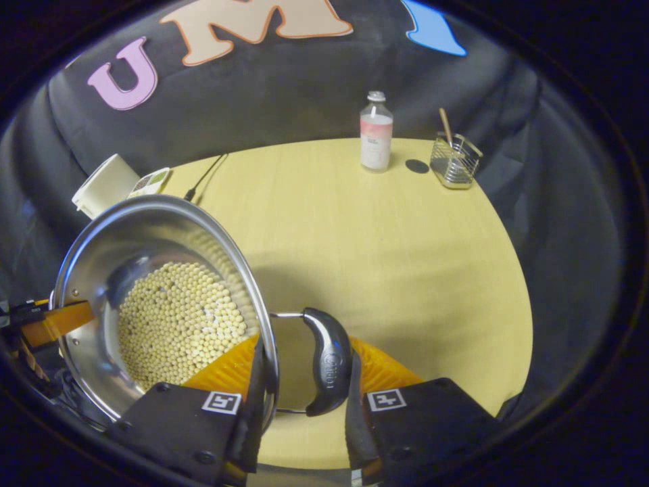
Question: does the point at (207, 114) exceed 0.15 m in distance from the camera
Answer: Yep.

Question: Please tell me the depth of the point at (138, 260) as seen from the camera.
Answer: About 0.178 m.

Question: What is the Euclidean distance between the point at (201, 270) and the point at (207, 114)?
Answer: About 0.451 m.

